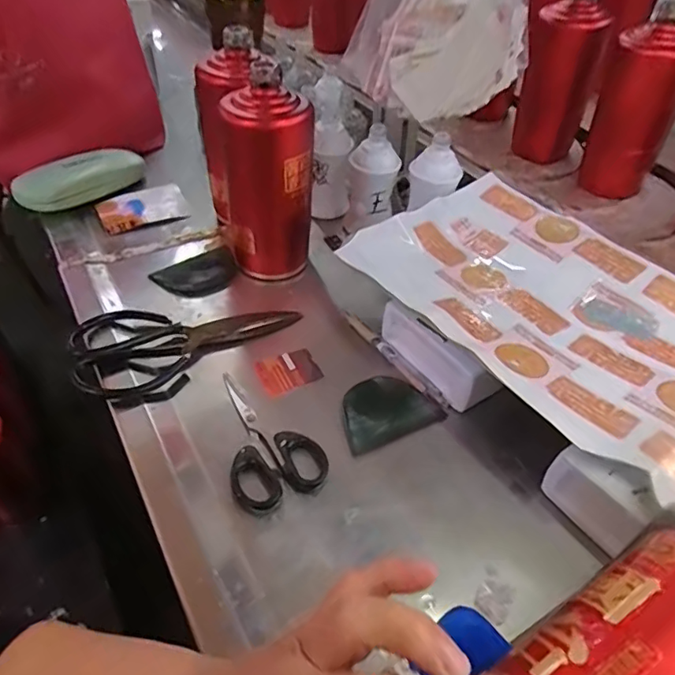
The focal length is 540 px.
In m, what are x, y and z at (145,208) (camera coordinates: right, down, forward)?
(-0.223, -0.150, 0.626)

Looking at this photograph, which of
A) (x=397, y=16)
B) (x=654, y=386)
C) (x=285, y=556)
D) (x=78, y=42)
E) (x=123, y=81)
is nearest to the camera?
(x=285, y=556)

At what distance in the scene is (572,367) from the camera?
1.340 feet

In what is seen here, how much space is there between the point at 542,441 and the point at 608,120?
39.8 cm

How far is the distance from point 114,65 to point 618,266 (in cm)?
62.2

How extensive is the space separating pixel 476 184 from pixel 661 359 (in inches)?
10.38

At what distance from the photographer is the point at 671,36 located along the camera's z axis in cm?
53.6

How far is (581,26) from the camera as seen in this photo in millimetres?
596

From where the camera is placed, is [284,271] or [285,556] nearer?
[285,556]

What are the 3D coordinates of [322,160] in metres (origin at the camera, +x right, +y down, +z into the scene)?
(-0.017, -0.193, 0.586)

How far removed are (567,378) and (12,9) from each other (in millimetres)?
634

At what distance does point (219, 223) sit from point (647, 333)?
1.477ft

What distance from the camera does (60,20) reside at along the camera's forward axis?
0.591 m

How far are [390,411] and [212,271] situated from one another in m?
0.243

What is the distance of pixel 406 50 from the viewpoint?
480mm

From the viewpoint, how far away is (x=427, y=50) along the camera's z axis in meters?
0.474

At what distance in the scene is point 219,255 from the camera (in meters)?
0.561

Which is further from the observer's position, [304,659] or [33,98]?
[33,98]

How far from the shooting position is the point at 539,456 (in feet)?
1.318

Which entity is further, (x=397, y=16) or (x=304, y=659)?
(x=397, y=16)

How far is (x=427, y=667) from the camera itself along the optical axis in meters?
0.189

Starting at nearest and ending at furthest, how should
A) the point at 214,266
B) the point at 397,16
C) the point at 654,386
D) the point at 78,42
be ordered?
1. the point at 654,386
2. the point at 397,16
3. the point at 214,266
4. the point at 78,42

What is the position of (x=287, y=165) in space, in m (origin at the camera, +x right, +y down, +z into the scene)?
(-0.044, -0.150, 0.468)
